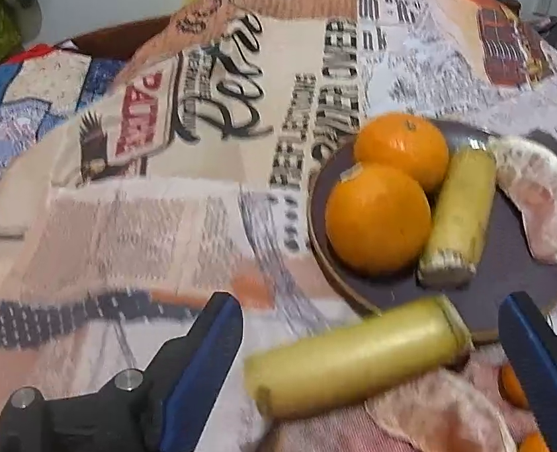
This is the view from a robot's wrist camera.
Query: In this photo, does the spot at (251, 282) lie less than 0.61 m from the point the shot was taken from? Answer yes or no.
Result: Yes.
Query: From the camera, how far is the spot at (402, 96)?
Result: Approx. 0.390 m.
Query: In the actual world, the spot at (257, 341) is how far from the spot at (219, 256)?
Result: Approx. 0.065 m.
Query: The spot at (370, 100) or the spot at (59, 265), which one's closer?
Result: The spot at (59, 265).
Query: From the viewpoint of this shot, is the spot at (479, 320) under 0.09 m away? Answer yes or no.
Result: No.
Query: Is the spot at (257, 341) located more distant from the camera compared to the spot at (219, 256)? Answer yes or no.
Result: No.
